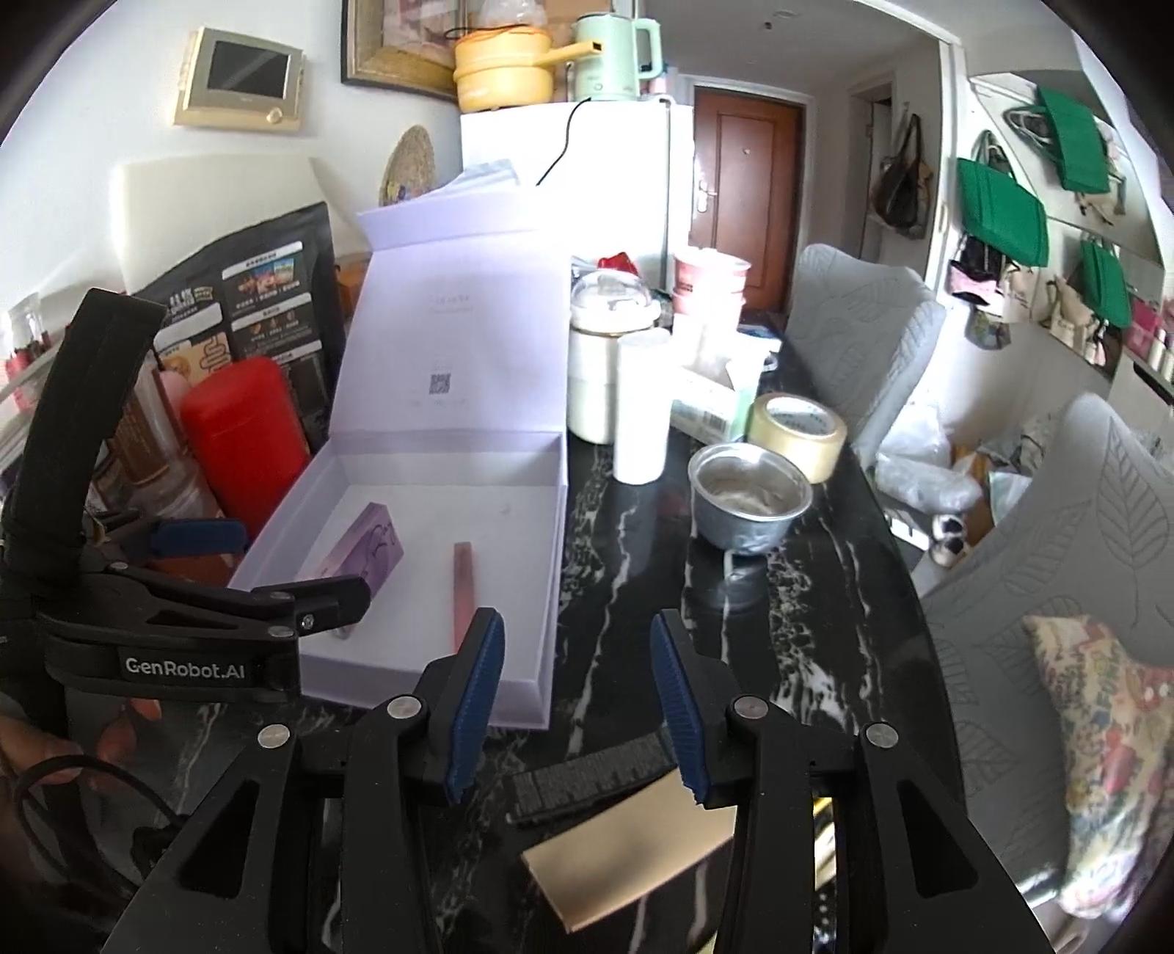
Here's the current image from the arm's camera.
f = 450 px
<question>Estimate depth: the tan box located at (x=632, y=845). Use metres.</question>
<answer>0.154 meters.</answer>
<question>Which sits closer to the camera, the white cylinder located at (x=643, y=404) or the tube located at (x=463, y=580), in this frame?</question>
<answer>The tube.</answer>
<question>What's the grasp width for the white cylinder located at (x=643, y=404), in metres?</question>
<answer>0.047 meters.</answer>
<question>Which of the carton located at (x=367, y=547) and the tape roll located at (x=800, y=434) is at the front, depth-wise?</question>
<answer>The carton.</answer>
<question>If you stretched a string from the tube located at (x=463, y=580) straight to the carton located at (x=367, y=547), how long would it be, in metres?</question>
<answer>0.072 meters.</answer>
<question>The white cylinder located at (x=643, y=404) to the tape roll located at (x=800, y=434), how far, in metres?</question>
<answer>0.158 meters.</answer>
